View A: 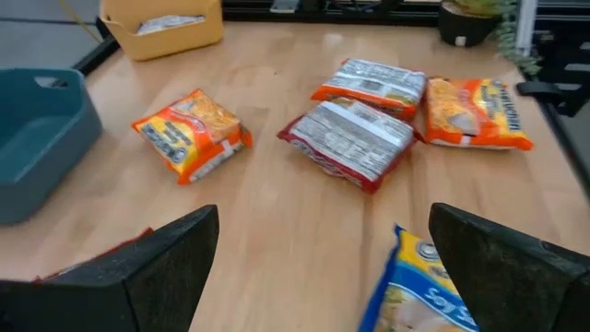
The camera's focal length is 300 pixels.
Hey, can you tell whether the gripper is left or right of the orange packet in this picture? left
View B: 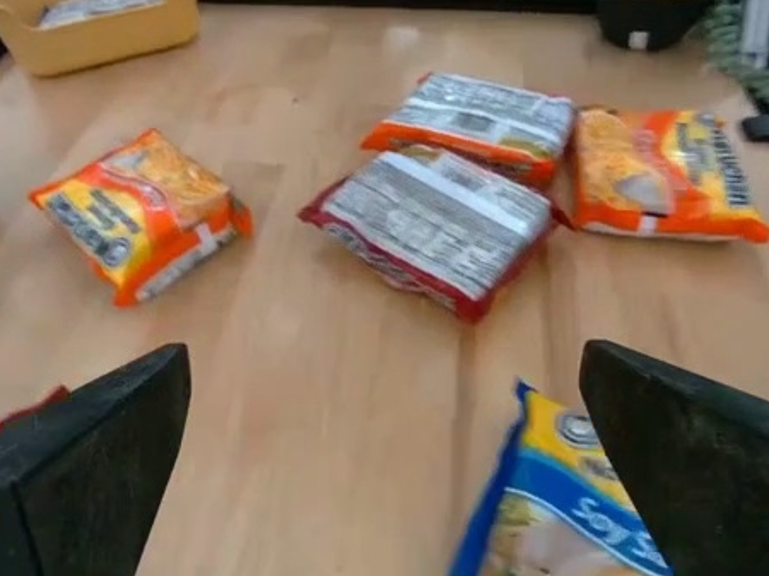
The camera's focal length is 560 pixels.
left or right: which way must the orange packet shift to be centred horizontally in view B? left
